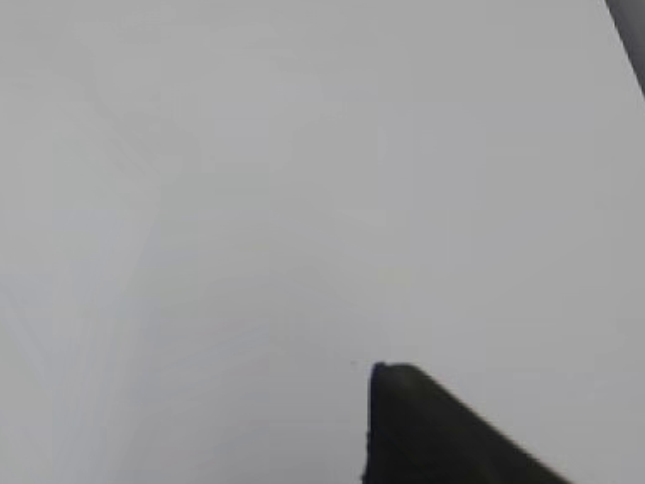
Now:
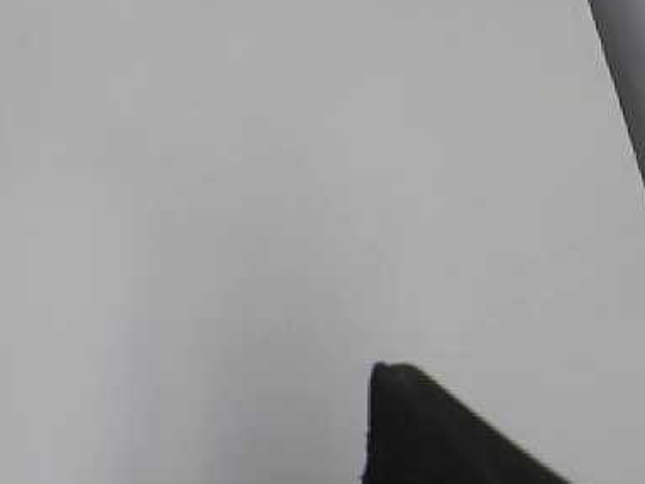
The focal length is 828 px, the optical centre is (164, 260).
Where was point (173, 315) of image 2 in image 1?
[170, 281]
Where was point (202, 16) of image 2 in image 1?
out of view
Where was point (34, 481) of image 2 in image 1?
[18, 449]
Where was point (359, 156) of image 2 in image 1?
[365, 126]
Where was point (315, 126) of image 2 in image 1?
[318, 98]
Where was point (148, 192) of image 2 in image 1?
[143, 160]
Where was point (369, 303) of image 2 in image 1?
[380, 269]
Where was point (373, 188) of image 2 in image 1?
[380, 157]
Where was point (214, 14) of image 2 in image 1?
out of view
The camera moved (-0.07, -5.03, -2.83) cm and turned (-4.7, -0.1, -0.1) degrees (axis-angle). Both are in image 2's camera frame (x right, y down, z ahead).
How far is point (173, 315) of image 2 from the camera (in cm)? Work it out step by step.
In image 1: (170, 281)
Lens distortion: small
Corrected for the turn = (170, 281) rotated by (4.7, 0.1, 0.1) degrees = (171, 213)
Shift in y = 213 - 315 = -102 px
Pixels from centre = 213 - 260 = -47 px
Depth = (focal length * move down - pixels from centre * move ahead) / shift = (828 * (-5.03) - (-47) * (-2.83)) / (-102) = (-4164.84 - 133.01) / (-102) = -4297.85 / (-102) = 42.1 cm
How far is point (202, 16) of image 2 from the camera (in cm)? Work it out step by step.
In image 1: out of view, so can't triangulate
Depth: about 52.6 cm
